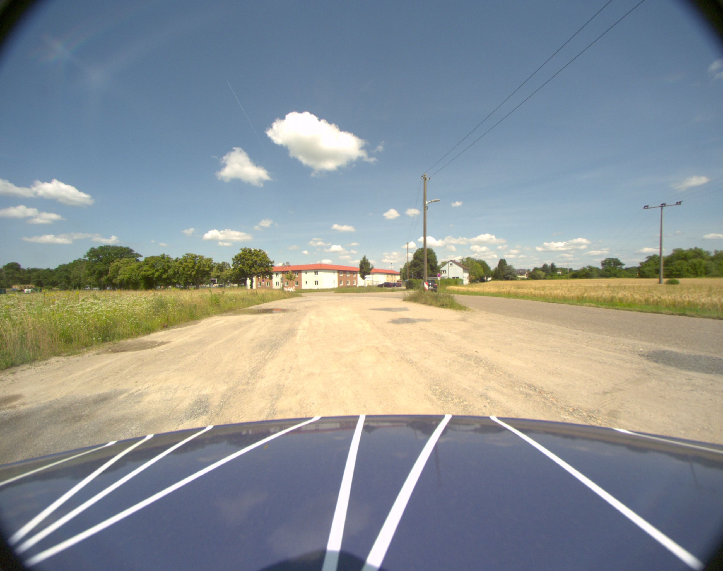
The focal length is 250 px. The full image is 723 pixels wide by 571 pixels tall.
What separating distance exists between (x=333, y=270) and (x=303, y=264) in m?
10.6

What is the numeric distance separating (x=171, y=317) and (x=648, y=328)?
1630 centimetres

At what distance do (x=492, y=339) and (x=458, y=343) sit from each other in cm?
108

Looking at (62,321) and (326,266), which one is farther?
(326,266)

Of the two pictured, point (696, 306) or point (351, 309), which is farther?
point (351, 309)

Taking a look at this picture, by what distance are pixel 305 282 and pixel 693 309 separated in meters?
70.5

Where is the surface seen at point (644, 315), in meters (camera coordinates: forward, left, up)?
(9.47, -10.51, -1.00)

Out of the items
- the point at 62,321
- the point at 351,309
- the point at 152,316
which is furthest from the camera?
the point at 351,309

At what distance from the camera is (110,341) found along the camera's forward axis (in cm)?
729

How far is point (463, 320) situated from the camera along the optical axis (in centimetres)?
981

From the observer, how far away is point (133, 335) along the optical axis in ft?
26.4

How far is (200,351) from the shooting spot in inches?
256

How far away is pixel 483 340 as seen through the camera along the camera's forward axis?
6.70 metres

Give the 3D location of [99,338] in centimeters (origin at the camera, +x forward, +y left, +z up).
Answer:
(710, 735, -140)

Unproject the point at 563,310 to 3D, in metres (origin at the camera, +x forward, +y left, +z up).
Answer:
(10.92, -8.62, -0.96)

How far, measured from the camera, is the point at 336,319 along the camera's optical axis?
1133 centimetres

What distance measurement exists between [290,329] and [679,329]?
11.3 m

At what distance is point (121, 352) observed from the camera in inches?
265

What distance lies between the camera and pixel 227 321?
39.2 ft

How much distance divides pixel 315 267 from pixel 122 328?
64.6 m

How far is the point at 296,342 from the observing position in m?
7.09

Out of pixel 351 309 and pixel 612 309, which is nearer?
pixel 612 309

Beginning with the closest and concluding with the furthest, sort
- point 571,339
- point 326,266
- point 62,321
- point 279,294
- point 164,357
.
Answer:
point 164,357, point 571,339, point 62,321, point 279,294, point 326,266
